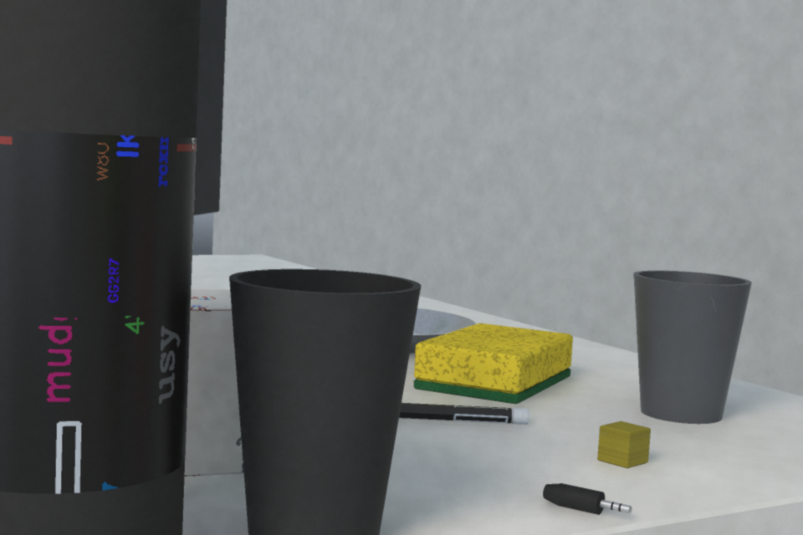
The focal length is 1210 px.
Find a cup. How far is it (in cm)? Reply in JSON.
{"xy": [687, 342], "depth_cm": 70.1}
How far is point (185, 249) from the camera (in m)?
0.415
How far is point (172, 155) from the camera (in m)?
0.401
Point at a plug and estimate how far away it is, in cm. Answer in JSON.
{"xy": [581, 499], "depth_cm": 52.7}
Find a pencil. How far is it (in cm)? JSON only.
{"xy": [464, 413], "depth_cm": 68.3}
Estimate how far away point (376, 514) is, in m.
0.472
